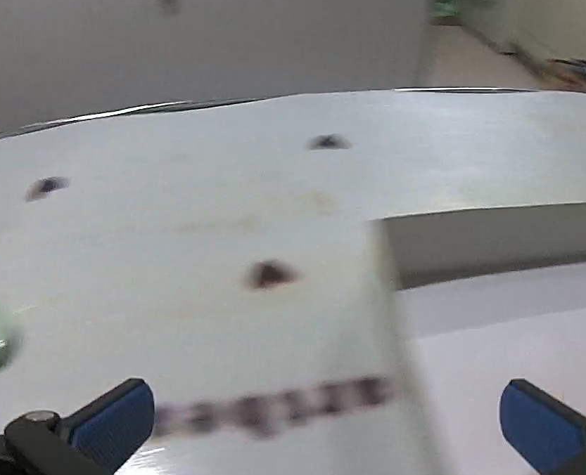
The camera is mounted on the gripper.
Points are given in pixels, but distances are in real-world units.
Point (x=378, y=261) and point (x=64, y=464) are 24 centimeters apart.
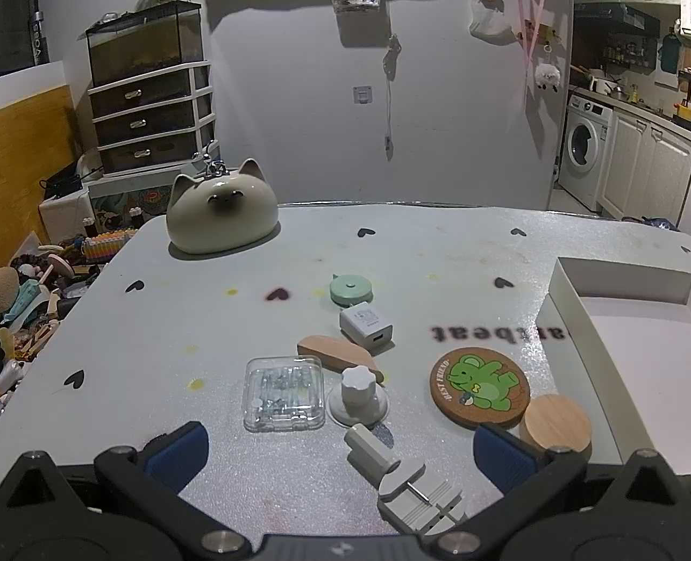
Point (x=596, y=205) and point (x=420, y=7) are 228 centimeters apart.
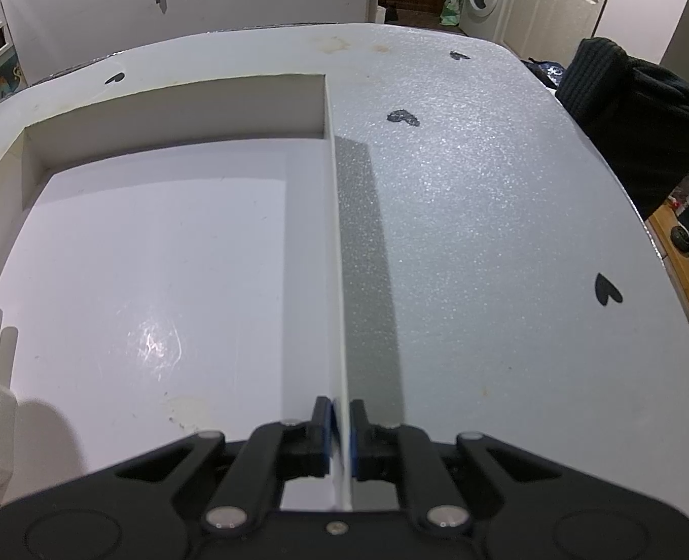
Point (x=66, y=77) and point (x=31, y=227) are 35 centimeters apart.
